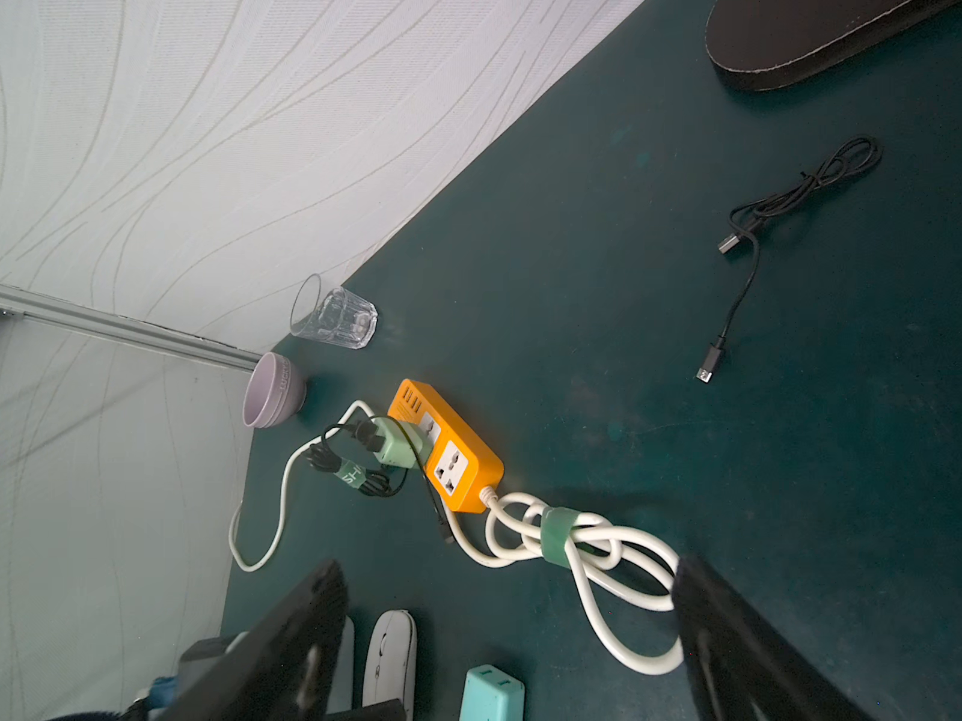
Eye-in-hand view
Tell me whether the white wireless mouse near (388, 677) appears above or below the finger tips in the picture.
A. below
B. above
A. below

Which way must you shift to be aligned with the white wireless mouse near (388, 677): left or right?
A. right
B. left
B. left

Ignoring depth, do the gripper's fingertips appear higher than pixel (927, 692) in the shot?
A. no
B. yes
B. yes

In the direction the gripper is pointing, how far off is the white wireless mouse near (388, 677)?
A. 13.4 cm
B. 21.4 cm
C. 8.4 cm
A. 13.4 cm

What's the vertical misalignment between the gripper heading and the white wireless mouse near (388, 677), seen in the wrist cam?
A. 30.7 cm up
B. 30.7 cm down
B. 30.7 cm down

